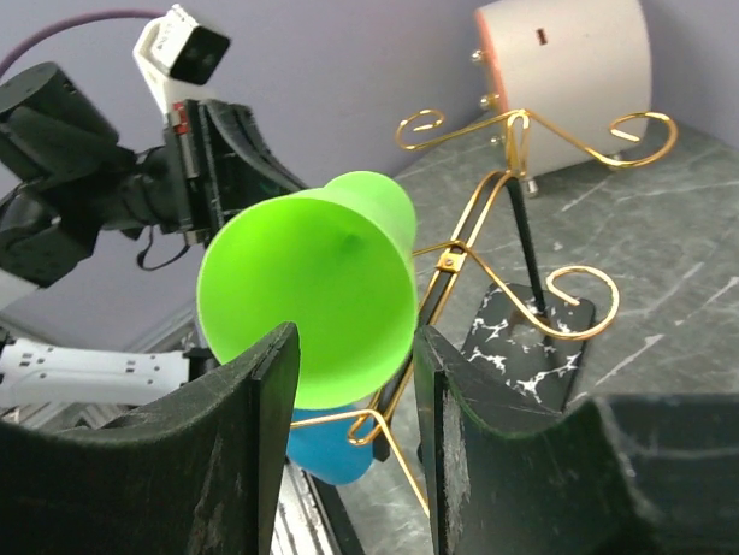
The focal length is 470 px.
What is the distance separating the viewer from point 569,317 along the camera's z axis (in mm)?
581

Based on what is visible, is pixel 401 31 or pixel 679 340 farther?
pixel 401 31

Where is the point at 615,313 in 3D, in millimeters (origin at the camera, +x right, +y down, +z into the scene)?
(305, 45, 580)

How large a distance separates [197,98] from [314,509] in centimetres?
49.6

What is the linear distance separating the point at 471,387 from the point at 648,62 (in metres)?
0.596

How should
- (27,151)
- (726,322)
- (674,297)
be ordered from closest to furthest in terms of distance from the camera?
(27,151) → (726,322) → (674,297)

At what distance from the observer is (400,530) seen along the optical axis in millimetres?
543

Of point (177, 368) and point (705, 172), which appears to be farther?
point (705, 172)

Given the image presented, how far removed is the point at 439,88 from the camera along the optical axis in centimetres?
84.1

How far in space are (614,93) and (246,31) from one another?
19.21 inches

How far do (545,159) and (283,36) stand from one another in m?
0.410

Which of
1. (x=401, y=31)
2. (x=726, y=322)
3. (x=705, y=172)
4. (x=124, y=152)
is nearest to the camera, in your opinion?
(x=124, y=152)

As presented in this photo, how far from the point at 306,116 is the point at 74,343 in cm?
57.7

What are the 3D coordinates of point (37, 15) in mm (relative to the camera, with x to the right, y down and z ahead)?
(-384, -304, 544)

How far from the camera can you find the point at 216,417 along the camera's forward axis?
0.078 meters

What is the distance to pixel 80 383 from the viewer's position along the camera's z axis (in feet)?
1.771

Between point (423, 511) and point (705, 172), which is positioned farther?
point (705, 172)

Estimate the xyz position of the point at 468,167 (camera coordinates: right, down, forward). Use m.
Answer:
(0.172, -0.190, 0.818)

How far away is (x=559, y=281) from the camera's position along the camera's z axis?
635 mm

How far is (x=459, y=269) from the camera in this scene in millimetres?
363

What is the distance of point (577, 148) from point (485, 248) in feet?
0.610

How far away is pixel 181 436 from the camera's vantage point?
6.4cm

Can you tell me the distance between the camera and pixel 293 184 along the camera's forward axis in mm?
323
